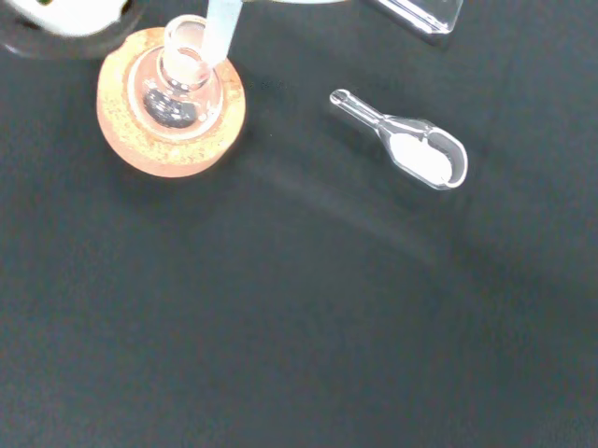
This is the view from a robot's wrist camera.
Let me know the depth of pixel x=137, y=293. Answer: Its depth is about 12.4 inches.
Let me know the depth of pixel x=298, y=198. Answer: Its depth is about 14.2 inches.
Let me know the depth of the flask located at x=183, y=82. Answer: Its depth is about 11.2 inches.
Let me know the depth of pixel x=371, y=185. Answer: Its depth is about 15.0 inches.
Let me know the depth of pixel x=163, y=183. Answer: Its depth is about 13.0 inches.
